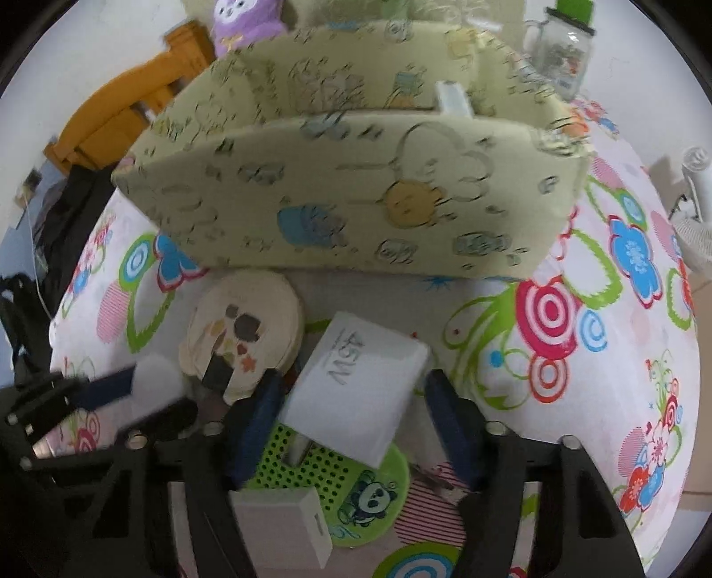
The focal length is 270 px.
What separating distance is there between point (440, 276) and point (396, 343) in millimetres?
56

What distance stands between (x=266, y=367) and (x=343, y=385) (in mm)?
45

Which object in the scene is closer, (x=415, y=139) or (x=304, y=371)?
(x=415, y=139)

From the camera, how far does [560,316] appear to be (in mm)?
130

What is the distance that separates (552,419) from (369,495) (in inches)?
4.18

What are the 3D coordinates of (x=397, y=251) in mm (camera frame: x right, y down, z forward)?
(19, -23, 118)

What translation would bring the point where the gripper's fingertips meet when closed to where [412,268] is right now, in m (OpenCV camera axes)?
(0.028, -0.054, 0.003)

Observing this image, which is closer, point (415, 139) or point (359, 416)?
point (415, 139)

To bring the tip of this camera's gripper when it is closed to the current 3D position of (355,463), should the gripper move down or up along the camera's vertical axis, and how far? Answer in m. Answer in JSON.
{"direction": "down", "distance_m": 0.039}

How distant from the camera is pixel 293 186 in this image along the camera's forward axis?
85 millimetres

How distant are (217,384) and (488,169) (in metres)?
0.151

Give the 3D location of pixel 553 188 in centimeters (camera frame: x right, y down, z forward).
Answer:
(6.4, -3.7, 6.5)

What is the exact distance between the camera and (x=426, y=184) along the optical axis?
7.7cm

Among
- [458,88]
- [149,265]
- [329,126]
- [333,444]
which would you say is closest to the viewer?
[329,126]

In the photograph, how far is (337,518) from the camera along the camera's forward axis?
0.342ft

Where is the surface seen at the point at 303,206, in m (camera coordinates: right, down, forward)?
(-0.019, -0.036, 0.095)

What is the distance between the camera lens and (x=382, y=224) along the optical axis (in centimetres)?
10.0

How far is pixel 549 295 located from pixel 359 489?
15.1cm

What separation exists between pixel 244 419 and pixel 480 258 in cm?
11.3

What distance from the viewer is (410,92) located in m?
0.158

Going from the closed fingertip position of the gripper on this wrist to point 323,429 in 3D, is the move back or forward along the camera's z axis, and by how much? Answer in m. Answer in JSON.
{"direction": "back", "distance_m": 0.034}

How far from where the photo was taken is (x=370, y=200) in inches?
3.47

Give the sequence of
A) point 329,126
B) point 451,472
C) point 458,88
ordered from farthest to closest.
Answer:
point 458,88 → point 451,472 → point 329,126

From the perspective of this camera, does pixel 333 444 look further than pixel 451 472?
No

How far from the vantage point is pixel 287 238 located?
119 mm

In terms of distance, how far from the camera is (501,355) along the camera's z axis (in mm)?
129

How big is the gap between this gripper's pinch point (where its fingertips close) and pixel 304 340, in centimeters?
3.5
